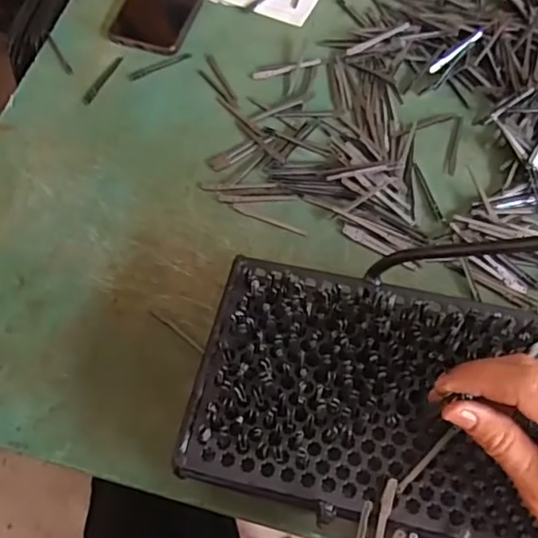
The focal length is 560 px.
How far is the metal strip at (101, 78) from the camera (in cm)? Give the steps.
Edges: (120, 56), (84, 104)
Real size ≈ 5.9 cm
Size in the image = √((120 − 84)² + (104 − 56)²) = 60 px
Distance from the camera = focal length × real size / size in the image = 560 × 5.9 / 60 = 55.1 cm
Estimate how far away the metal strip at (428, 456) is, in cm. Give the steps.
Edges: (457, 427), (396, 493)
Real size ≈ 5.1 cm
Size in the image = √((457 − 396)² + (493 − 427)²) = 90 px
Distance from the camera = focal length × real size / size in the image = 560 × 5.1 / 90 = 31.7 cm
